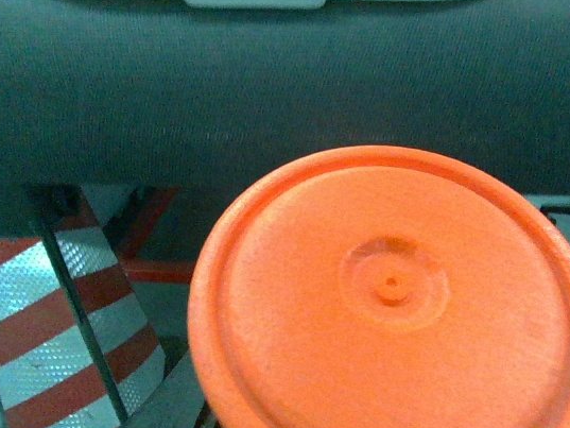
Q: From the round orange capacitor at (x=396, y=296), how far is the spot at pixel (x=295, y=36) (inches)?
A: 5.5 inches
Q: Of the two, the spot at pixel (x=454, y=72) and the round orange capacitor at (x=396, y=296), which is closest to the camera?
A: the round orange capacitor at (x=396, y=296)
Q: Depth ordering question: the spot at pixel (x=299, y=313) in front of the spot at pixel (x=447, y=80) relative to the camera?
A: yes
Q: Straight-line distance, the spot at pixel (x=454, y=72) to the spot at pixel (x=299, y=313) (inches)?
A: 5.6 inches
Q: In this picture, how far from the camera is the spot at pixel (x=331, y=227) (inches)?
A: 2.5 inches
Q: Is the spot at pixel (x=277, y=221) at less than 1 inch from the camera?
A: no
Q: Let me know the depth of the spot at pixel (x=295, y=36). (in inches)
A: 6.8 inches
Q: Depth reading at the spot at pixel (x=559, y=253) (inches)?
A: 2.4 inches
